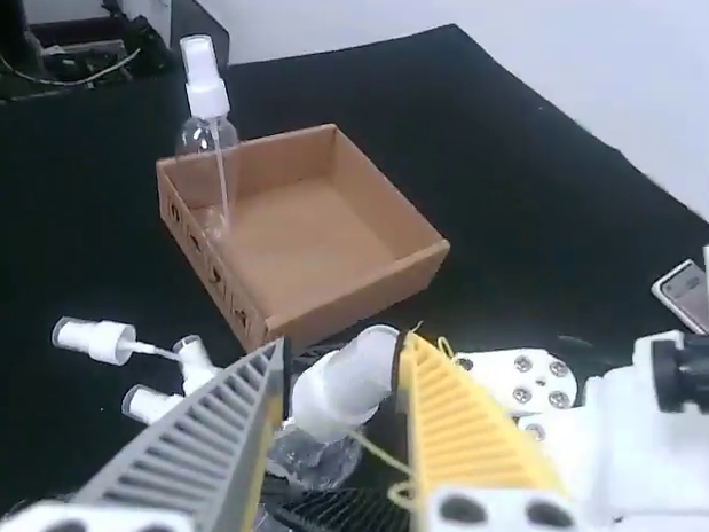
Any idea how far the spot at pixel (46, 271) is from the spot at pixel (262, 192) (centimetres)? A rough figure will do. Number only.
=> 18
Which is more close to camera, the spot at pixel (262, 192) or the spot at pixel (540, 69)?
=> spot at pixel (262, 192)
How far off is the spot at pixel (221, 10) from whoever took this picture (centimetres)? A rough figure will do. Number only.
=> 107
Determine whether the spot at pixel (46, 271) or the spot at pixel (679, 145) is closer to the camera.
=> spot at pixel (46, 271)
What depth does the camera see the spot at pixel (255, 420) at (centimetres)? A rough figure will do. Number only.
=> 10
